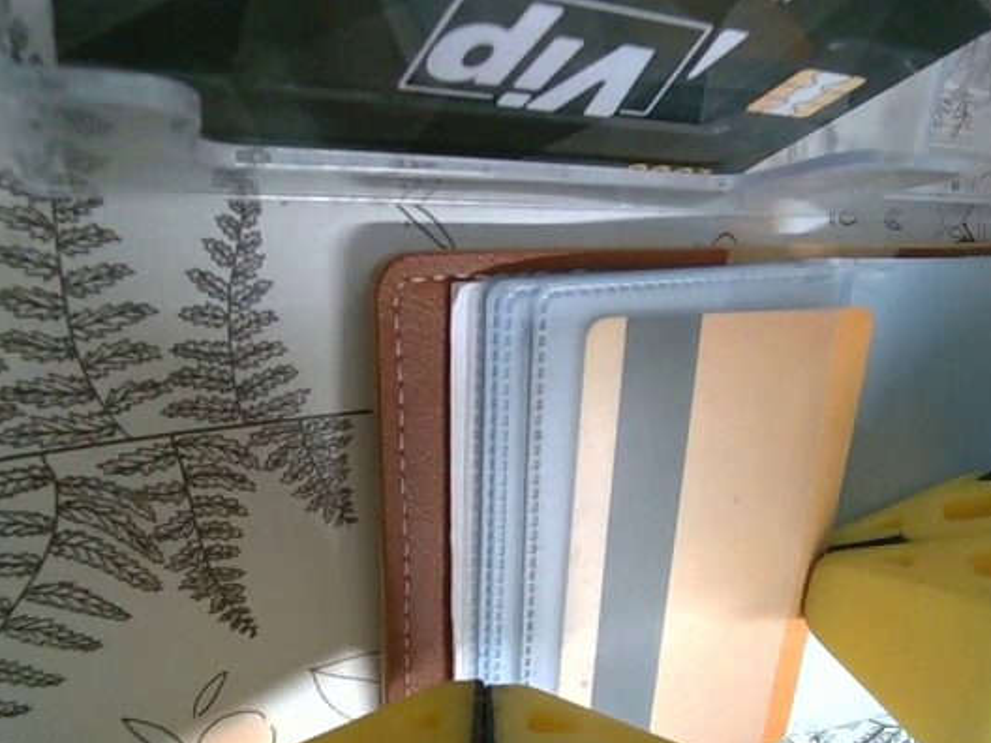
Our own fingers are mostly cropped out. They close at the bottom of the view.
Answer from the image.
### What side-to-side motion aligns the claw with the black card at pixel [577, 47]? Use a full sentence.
Centering the tool tip on the black card at pixel [577, 47] calls for a sideways translation of 0.8 centimetres to the right.

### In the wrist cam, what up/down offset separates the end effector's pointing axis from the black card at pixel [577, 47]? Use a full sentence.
The up/down offset of the black card at pixel [577, 47] from the tool axis, in the gripper's frame, is 7.6 centimetres up.

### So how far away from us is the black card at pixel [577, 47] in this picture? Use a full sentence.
From where the picture was taken, the black card at pixel [577, 47] is about 6.5 centimetres away.

